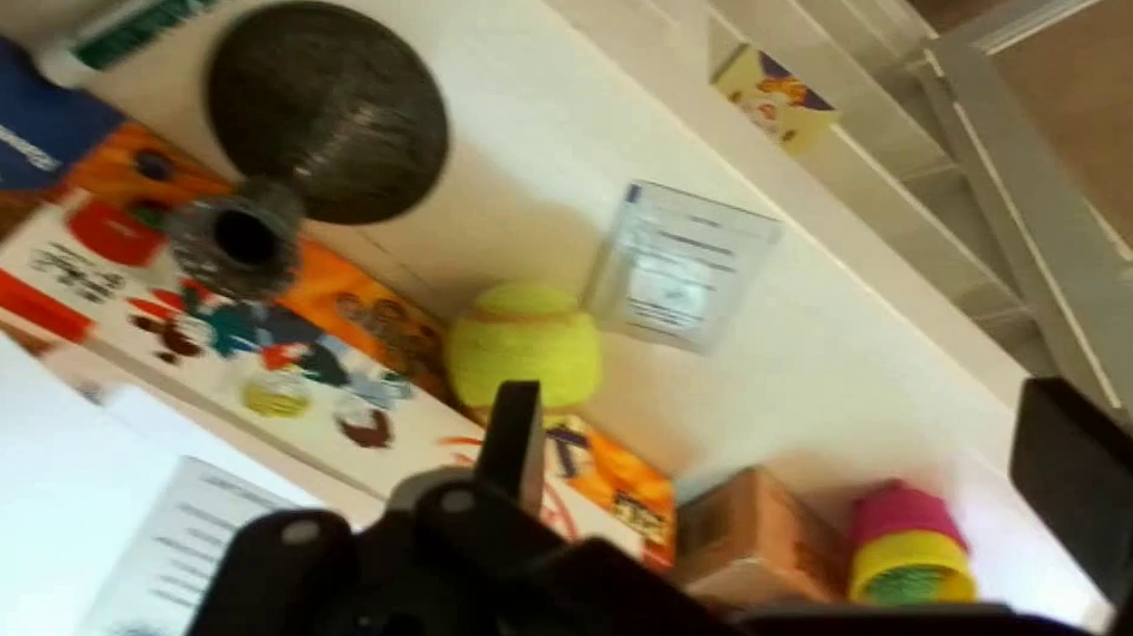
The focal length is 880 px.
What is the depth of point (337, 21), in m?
0.31
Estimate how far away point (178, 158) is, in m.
0.35
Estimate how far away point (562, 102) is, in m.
0.33
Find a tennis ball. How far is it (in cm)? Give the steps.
Pixel: (523, 337)
Endpoints: (446, 346), (599, 346)
Apparent size = 599 − 446 = 153 px
True size ≈ 6.1 cm
Depth = focal length × true size / apparent size = 880 × 6.1 / 153 = 35.1 cm
